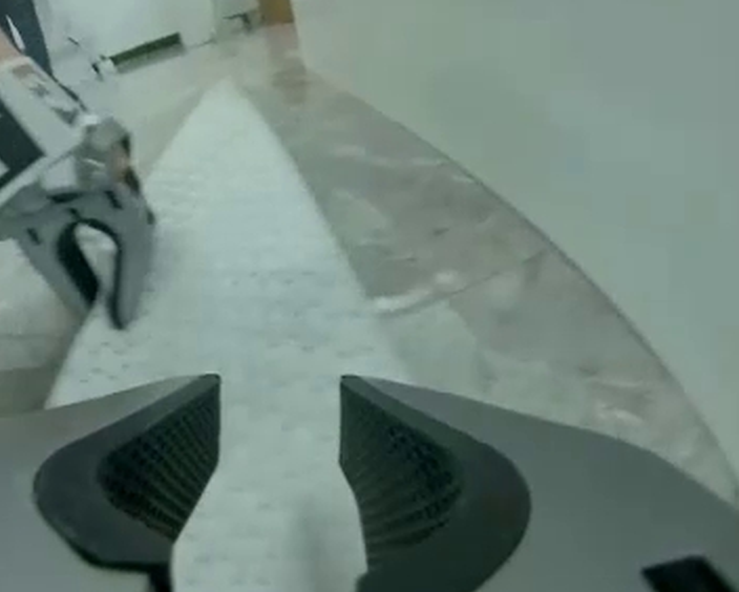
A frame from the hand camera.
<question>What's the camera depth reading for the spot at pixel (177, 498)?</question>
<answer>3in</answer>
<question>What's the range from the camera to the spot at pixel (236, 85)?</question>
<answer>24in</answer>
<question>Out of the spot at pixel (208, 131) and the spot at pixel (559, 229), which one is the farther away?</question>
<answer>the spot at pixel (208, 131)</answer>
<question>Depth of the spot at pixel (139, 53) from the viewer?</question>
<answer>59in</answer>
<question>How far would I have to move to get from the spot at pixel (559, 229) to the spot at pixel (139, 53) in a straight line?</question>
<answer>111in</answer>
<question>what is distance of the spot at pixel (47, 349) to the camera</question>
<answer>8in</answer>
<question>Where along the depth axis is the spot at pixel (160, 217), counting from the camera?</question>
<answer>12in</answer>
